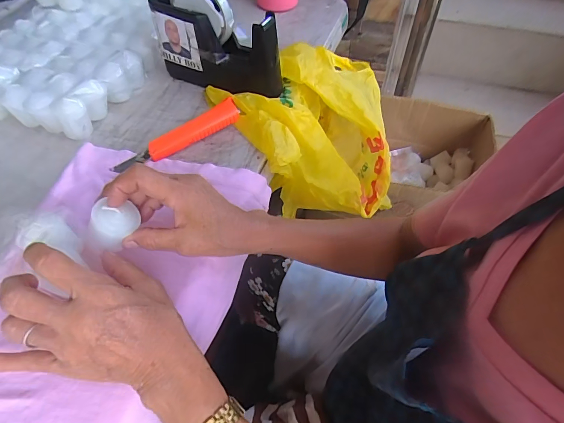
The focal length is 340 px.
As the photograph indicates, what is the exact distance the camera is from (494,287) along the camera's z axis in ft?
0.628

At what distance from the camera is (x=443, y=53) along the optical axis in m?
1.129

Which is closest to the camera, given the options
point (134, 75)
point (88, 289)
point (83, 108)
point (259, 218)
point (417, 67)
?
point (88, 289)

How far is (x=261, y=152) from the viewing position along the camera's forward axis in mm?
423

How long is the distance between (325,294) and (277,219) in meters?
0.186

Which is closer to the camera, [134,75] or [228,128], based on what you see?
[228,128]

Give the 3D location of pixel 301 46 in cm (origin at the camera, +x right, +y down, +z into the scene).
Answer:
(2.9, -24.3, 49.9)

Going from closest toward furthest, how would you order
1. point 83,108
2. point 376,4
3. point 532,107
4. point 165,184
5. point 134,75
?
point 165,184
point 83,108
point 134,75
point 376,4
point 532,107

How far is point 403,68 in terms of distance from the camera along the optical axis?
90.3cm

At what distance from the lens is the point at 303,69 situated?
48.0 cm

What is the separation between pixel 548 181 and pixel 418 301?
0.115 meters

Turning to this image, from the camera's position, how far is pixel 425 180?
2.741 ft

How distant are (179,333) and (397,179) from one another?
0.697 metres

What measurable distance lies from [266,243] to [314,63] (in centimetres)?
30.9

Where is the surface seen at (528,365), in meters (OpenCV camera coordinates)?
(0.115, 0.072, 0.152)

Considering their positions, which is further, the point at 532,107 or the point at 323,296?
the point at 532,107

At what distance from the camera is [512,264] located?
0.189 metres

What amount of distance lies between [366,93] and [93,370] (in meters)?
0.499

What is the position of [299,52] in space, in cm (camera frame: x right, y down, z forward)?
(2.5, -22.8, 48.9)

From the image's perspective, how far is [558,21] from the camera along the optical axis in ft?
3.744

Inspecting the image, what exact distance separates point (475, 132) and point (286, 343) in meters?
0.641

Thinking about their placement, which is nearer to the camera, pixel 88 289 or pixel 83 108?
pixel 88 289

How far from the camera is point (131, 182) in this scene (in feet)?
0.897
